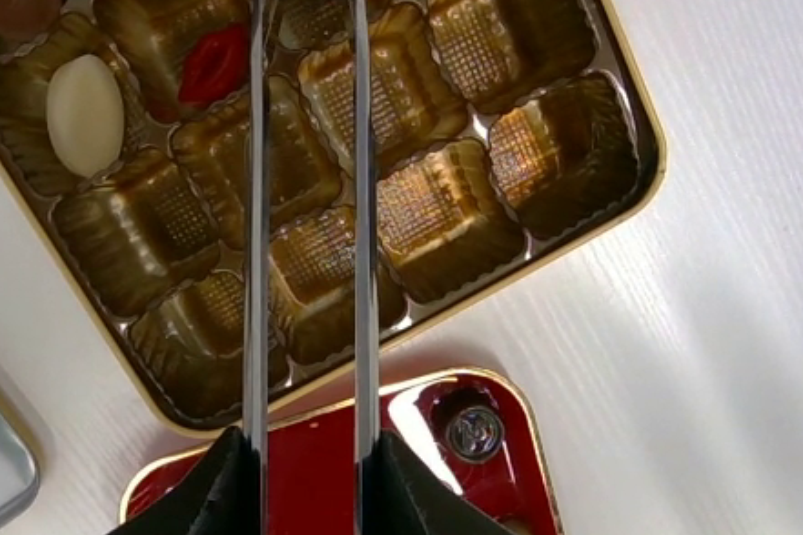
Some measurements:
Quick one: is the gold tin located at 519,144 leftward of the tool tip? No
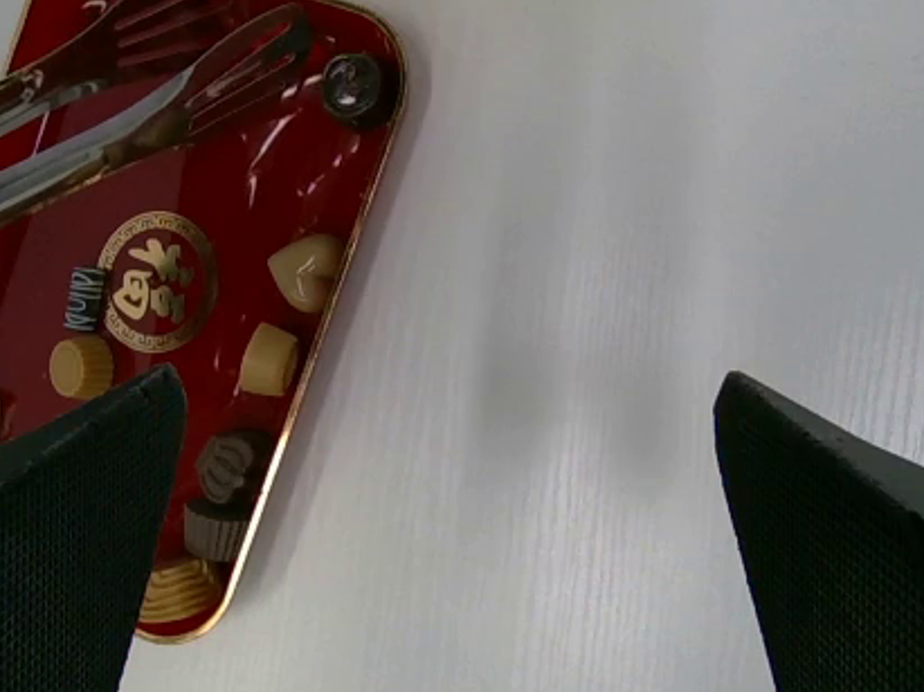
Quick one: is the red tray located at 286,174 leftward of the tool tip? Yes
